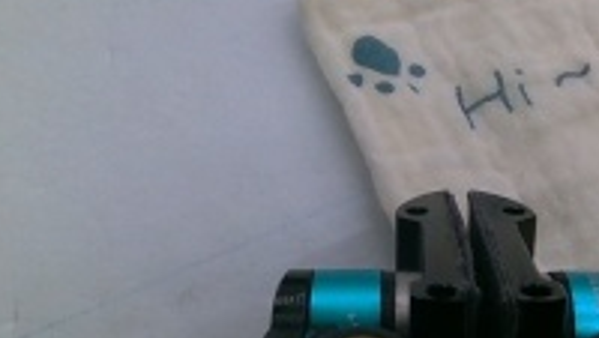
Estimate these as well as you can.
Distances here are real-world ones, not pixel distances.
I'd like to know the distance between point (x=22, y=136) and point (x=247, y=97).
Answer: 0.042 m
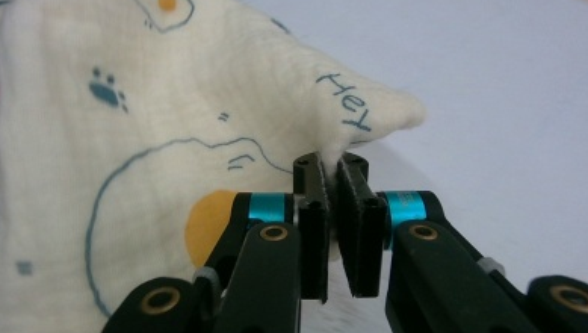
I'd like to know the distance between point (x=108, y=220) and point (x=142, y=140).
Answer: 0.047 m
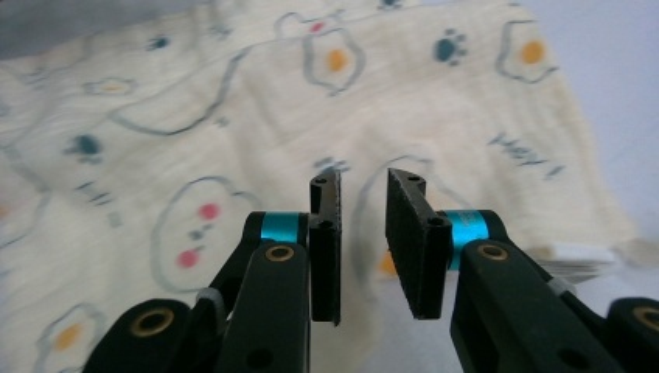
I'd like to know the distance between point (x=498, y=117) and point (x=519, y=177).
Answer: 0.036 m
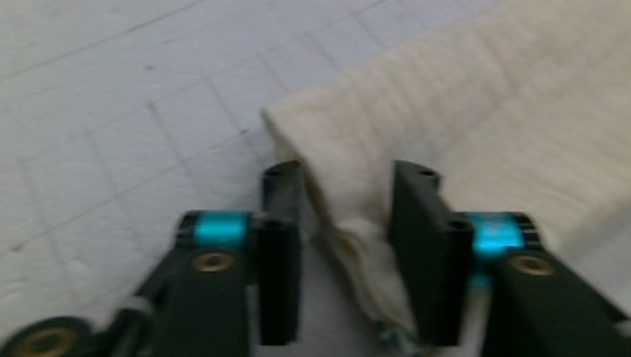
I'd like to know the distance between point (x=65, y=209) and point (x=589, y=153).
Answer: 0.144 m
